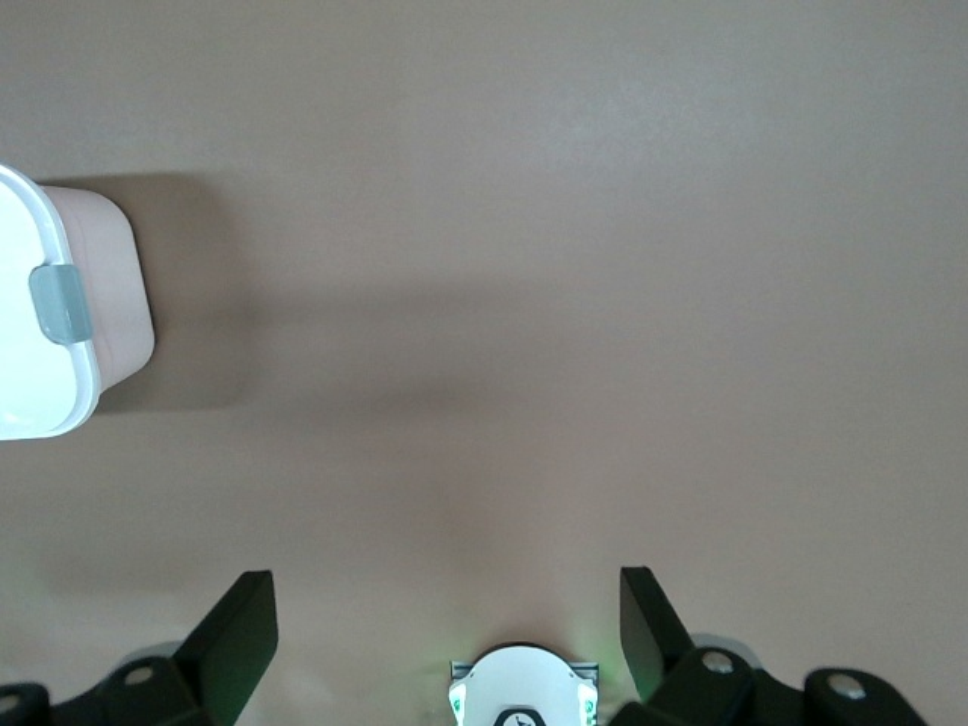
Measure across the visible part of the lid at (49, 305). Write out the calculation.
True size ≈ 20.4 cm
Edge pixels: (49, 201), (49, 436)
Apparent size = 436 - 201 = 235 px
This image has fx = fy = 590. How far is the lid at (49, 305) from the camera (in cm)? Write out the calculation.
Distance = focal length * true size / apparent size = 590 * 20.4 / 235 = 51.2 cm
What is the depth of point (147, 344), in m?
0.615
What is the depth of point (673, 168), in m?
0.564
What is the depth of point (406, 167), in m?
0.578
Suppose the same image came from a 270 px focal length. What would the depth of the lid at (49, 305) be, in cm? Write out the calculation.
Distance = focal length * true size / apparent size = 270 * 20.4 / 235 = 23.4 cm
